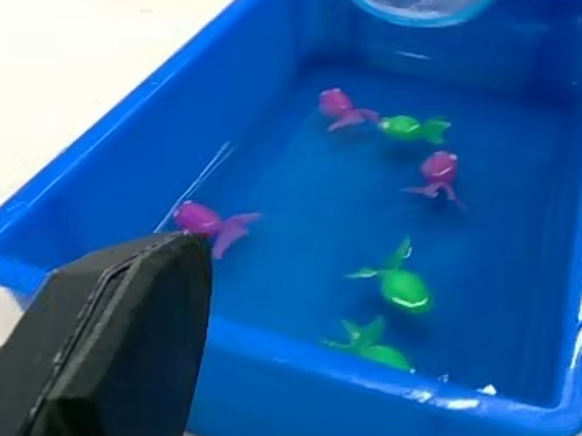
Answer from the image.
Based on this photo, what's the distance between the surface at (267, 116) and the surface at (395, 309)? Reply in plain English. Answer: approx 157 millimeters
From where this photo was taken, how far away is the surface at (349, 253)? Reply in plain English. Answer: Approximately 285 millimeters.
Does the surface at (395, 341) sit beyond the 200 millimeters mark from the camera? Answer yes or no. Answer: yes
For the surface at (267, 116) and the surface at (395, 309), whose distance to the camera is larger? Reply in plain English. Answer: Looks like the surface at (267, 116).
